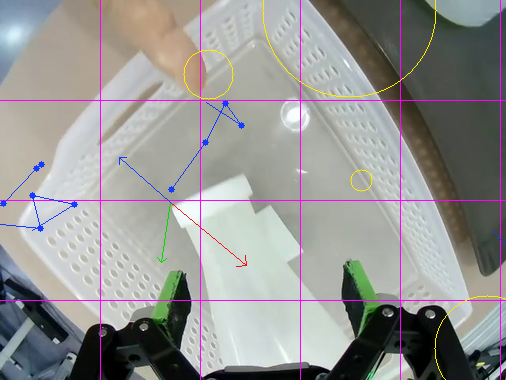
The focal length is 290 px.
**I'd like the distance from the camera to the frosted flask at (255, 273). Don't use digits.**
Seventeen centimetres.

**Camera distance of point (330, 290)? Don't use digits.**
Twenty-five centimetres.

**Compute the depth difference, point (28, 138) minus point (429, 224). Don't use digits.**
Three centimetres.

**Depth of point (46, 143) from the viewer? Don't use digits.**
Nineteen centimetres.

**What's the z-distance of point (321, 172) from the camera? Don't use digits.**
Twenty-one centimetres.

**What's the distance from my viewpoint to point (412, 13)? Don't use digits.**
Seventeen centimetres.

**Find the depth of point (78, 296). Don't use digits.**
Fifteen centimetres.

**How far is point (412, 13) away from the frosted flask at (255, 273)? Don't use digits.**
Twenty-three centimetres.

